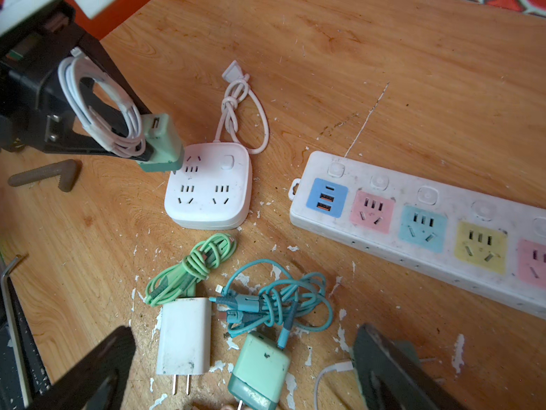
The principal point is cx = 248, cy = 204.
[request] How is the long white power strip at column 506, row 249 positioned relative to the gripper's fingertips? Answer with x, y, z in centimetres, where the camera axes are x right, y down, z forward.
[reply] (21.6, -1.4, 9.7)
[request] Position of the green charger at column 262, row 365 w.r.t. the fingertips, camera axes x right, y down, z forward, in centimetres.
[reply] (1.6, 7.5, 9.8)
